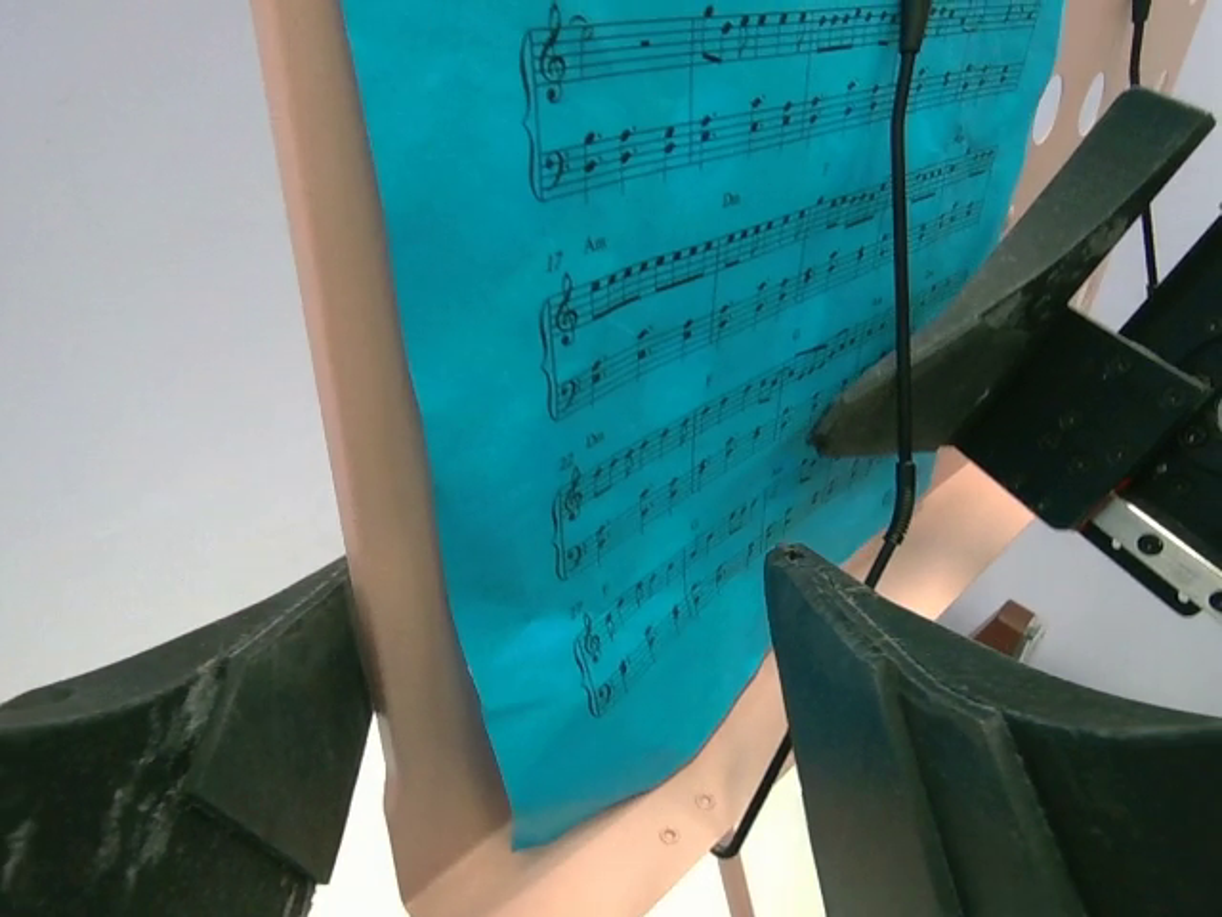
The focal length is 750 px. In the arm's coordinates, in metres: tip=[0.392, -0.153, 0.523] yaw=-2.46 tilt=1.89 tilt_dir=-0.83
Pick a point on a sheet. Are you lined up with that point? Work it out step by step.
Sheet: pixel (638, 190)
Spot straight below the gripper: (584, 561)
Gap right in the picture: about -0.001 m
Gap up in the picture: about 0.006 m
Picture right, in the arm's axes = (cos(yaw), sin(yaw)) = (cos(-2.46), sin(-2.46)) = (-0.777, -0.630)
Picture up, in the arm's axes = (-sin(yaw), cos(yaw)) = (0.630, -0.777)
Move = gap right * picture right + gap up * picture up = -0.001 * (-0.777, -0.630) + 0.006 * (0.630, -0.777) = (0.005, -0.004) m
Goal = tip + move = (0.392, -0.153) + (0.005, -0.004) = (0.397, -0.157) m
Distance to move = sqrt(0.005^2 + (-0.004)^2) = 0.006 m
Lined up (within 0.02 m)? 0.006 < 0.02, so yes
